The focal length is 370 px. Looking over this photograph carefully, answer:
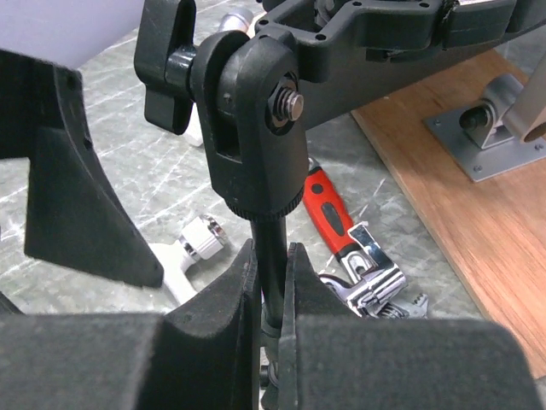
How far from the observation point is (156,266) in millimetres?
190

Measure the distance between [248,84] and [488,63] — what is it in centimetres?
51.1

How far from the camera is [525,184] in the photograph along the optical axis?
354 millimetres

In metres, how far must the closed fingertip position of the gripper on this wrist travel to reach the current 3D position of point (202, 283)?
0.22

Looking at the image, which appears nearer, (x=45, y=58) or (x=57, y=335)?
(x=57, y=335)

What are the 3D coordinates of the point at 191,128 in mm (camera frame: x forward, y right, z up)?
(444, -96, 91)

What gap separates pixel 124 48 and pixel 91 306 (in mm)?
437

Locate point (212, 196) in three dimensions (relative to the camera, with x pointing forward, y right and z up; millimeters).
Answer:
(411, -67, 9)

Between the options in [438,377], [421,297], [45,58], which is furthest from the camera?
[45,58]

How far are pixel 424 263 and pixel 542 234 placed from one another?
0.11 meters

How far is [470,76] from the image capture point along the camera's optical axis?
1.494 ft

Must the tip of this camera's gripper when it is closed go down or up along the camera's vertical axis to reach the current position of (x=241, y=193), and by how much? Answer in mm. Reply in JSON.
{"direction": "up", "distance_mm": 21}

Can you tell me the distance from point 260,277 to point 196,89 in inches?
2.31

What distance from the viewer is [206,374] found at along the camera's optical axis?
2.06 inches

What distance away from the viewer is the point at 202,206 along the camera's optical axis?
0.41 m

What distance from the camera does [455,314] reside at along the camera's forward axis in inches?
12.06

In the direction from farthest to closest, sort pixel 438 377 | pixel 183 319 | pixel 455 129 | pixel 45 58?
pixel 45 58 → pixel 455 129 → pixel 183 319 → pixel 438 377

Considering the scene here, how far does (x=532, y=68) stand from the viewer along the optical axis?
467 mm

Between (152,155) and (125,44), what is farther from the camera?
(125,44)

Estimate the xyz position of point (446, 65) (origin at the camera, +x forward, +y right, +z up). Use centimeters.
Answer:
(45.3, 21.9, 17.6)

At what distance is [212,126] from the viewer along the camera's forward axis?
0.277 ft

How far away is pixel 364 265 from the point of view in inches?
12.83

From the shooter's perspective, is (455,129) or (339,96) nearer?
(339,96)

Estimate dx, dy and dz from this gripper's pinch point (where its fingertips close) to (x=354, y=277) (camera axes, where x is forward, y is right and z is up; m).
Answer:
(0.173, 0.070, -0.045)

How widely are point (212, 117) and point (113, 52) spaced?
621 mm

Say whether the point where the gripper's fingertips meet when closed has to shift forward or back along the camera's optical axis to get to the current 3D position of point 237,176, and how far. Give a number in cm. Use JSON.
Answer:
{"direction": "back", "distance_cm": 5.9}

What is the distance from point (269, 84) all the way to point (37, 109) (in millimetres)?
162
